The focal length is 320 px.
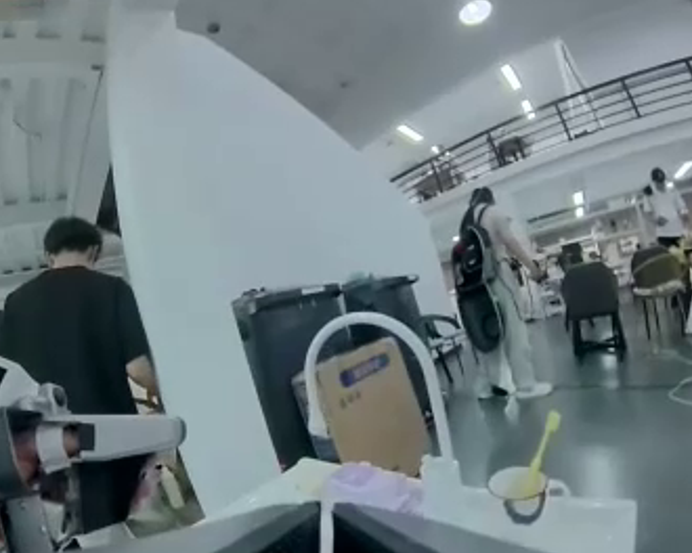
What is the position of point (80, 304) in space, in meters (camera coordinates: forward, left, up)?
(0.750, 0.768, -0.049)

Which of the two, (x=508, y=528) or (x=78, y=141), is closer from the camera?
(x=508, y=528)

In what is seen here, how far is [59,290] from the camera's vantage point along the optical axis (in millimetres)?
742

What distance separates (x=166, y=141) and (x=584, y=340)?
11.297 ft

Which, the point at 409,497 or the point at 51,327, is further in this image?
the point at 51,327

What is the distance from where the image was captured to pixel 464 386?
8.557 ft

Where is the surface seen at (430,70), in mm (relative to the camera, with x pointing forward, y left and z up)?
(5811, -1647, 4063)

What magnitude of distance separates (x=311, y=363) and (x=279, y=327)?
0.869 metres

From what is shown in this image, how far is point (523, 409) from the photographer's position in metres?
1.810

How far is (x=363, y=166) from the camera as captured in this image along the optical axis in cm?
347.7

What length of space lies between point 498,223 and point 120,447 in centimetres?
223.7

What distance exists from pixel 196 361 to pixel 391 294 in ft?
4.554

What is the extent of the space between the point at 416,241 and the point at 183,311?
3.342 meters

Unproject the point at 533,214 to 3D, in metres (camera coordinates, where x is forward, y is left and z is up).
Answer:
(5.738, -3.576, 1.289)

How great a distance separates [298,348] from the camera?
4.340 feet

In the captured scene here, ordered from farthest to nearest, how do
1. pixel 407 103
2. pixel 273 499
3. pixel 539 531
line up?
pixel 407 103, pixel 273 499, pixel 539 531

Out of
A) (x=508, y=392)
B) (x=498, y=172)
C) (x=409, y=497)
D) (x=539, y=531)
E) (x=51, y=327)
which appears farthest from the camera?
(x=498, y=172)

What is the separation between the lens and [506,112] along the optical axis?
6.212m

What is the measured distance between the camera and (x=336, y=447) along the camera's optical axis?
104.9cm

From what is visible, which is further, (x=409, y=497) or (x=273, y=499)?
(x=273, y=499)

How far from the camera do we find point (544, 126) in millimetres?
5391

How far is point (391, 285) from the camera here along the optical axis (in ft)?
6.566

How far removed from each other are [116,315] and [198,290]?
0.263 meters
